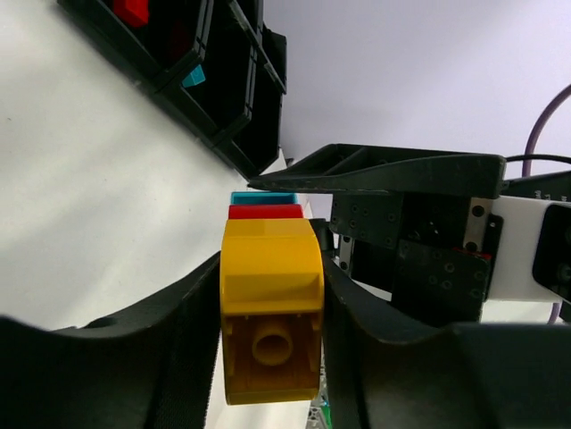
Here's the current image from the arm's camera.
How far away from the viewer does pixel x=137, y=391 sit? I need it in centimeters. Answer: 6.1 centimeters
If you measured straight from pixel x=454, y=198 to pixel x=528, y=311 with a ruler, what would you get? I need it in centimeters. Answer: 114.9 centimeters
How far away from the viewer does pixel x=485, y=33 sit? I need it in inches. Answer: 25.1 inches
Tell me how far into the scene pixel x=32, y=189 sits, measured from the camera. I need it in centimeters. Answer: 28.1 centimeters
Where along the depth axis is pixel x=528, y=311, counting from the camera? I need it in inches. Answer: 42.5 inches
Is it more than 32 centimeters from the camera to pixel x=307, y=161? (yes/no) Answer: no
